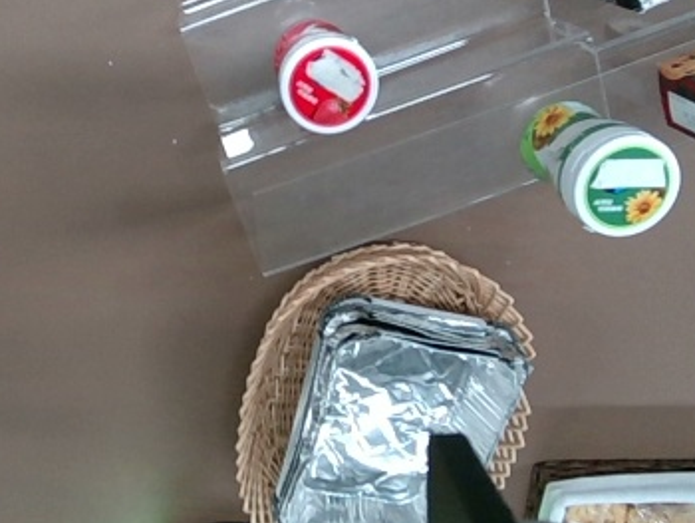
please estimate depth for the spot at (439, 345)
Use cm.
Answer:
approximately 59.6 cm
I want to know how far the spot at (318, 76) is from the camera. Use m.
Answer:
approximately 0.413 m
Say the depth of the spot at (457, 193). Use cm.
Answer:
approximately 51.9 cm
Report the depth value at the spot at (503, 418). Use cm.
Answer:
approximately 62.1 cm
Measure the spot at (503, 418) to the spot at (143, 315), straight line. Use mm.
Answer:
approximately 290 mm
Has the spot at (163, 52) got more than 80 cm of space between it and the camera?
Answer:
no
